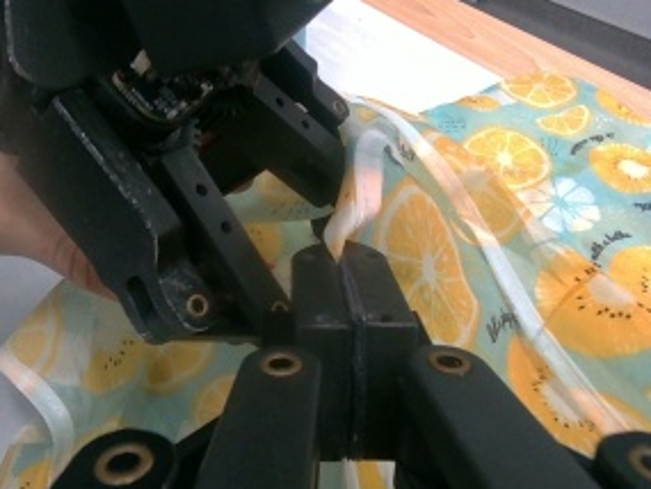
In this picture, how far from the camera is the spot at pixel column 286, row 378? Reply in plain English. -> The camera sees the spot at pixel column 286, row 378 at a depth of 6.8 centimetres.
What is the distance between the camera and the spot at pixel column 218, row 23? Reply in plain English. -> Along the camera's viewing axis, the spot at pixel column 218, row 23 is 9.5 centimetres out.
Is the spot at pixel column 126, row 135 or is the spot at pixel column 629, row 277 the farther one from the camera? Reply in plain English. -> Comparing the spot at pixel column 126, row 135 with the spot at pixel column 629, row 277, the object at greater depth is the spot at pixel column 629, row 277.
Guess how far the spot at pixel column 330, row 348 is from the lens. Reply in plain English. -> The distance from the camera to the spot at pixel column 330, row 348 is 8.0 centimetres.
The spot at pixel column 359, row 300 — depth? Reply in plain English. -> In this image, the depth of the spot at pixel column 359, row 300 is roughly 8.7 centimetres.
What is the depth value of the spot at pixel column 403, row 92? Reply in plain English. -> The distance between the camera and the spot at pixel column 403, row 92 comes out to 36.4 centimetres.
